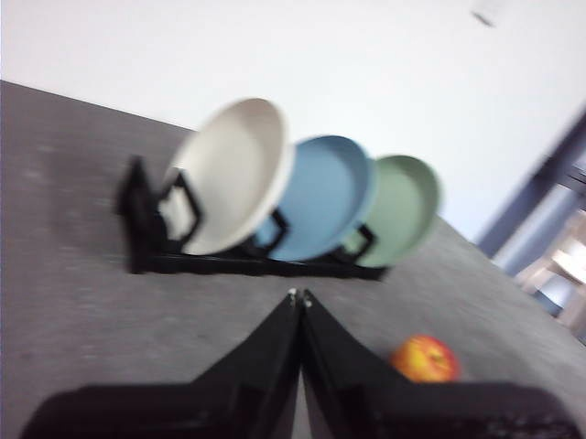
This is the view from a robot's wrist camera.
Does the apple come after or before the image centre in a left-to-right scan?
after
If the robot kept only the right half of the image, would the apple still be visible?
yes
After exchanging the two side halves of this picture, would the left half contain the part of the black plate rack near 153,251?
no
